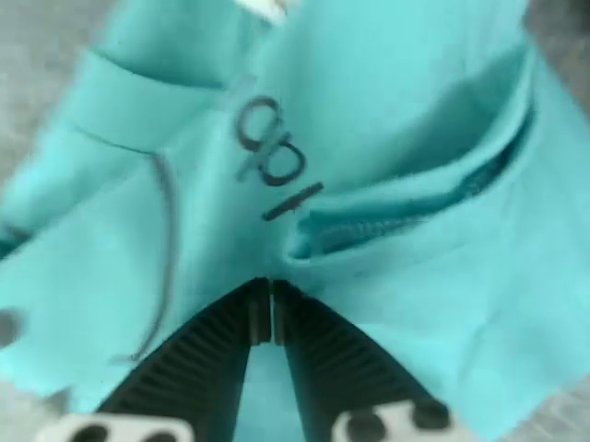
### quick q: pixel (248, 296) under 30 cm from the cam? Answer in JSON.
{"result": true}

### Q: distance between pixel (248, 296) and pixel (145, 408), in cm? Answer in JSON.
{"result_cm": 5.1}

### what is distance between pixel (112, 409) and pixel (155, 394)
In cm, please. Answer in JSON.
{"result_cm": 0.8}

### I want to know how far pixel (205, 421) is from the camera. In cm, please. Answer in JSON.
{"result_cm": 7.8}

